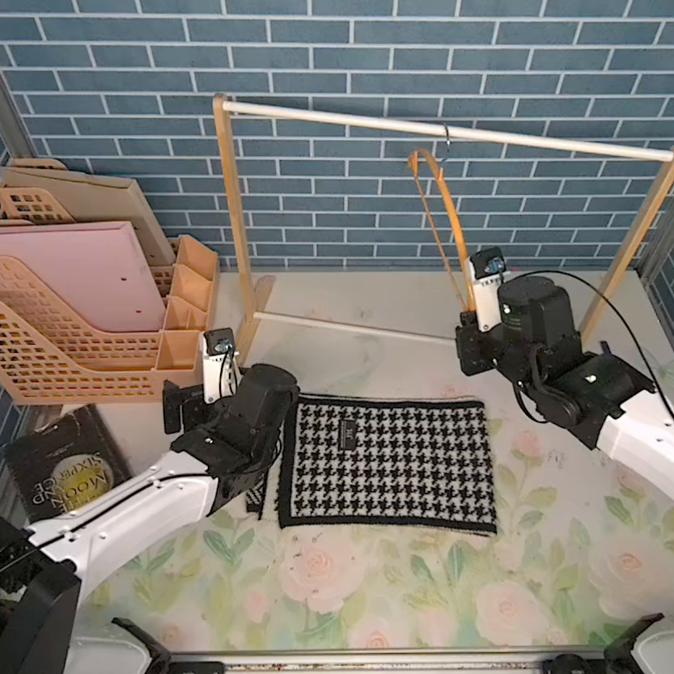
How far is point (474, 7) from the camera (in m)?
0.87
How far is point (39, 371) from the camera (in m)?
0.96
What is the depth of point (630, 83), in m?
0.96
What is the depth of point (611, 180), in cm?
109.7
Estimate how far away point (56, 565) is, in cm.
43.9
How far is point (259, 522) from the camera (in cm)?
89.5
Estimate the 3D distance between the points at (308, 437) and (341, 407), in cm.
7.6
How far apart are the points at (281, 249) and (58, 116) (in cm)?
46.5
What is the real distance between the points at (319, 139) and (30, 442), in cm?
69.9
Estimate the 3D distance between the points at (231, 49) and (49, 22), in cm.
26.8
